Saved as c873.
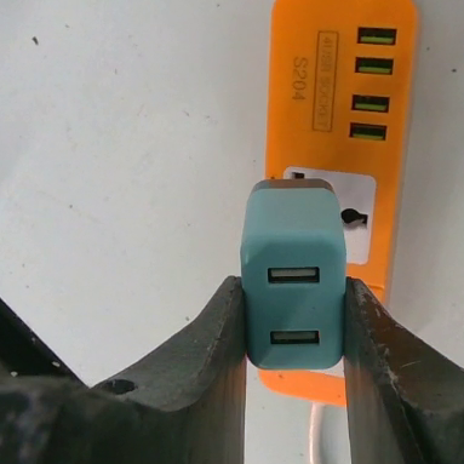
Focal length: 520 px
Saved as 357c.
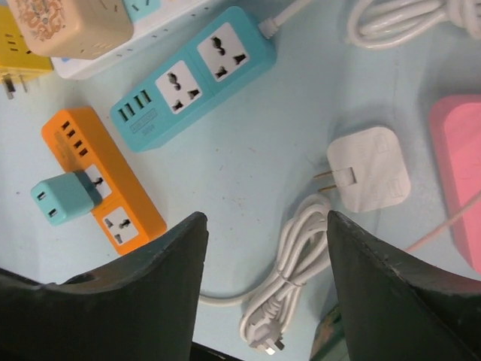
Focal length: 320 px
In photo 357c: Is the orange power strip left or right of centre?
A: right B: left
B: left
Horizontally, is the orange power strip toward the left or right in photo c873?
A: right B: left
A: right
